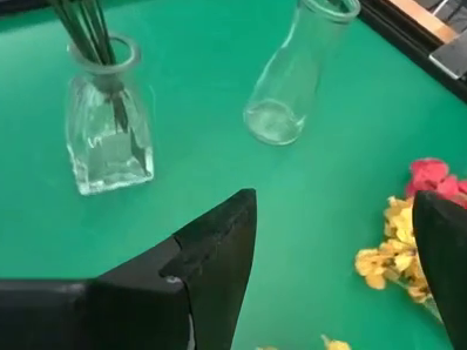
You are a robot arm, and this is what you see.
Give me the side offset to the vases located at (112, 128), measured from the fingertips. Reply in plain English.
With respect to the gripper tips, the lateral displacement of the vases located at (112, 128) is 11.5 centimetres to the left.
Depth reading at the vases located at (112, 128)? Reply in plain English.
The estimated depth of the vases located at (112, 128) from the camera is 22.4 centimetres.
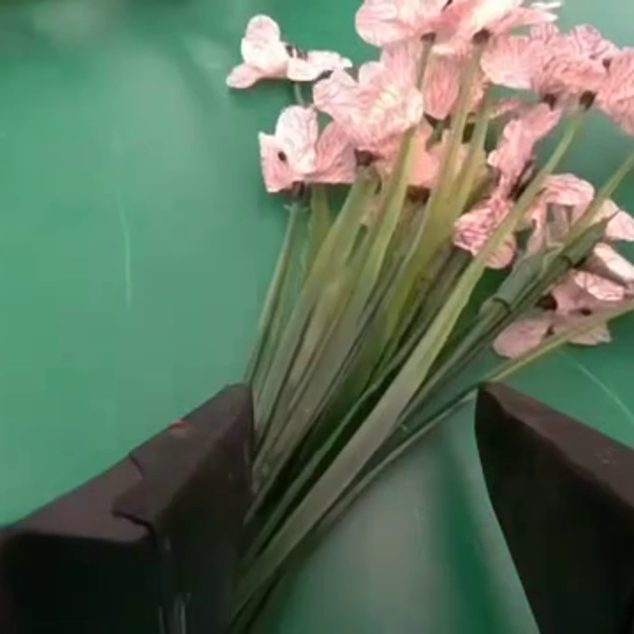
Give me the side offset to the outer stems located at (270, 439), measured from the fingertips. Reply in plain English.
With respect to the gripper tips, the lateral displacement of the outer stems located at (270, 439) is 1.9 centimetres to the left.
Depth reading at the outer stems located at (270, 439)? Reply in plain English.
The estimated depth of the outer stems located at (270, 439) from the camera is 11.7 centimetres.
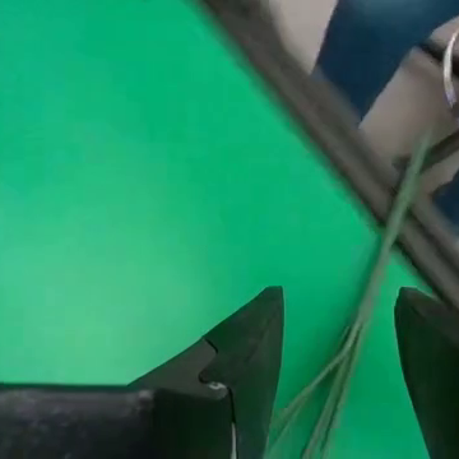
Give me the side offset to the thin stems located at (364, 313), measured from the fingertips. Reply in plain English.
With respect to the gripper tips, the lateral displacement of the thin stems located at (364, 313) is 1.8 centimetres to the right.
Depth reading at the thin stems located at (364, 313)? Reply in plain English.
The estimated depth of the thin stems located at (364, 313) from the camera is 16.4 centimetres.
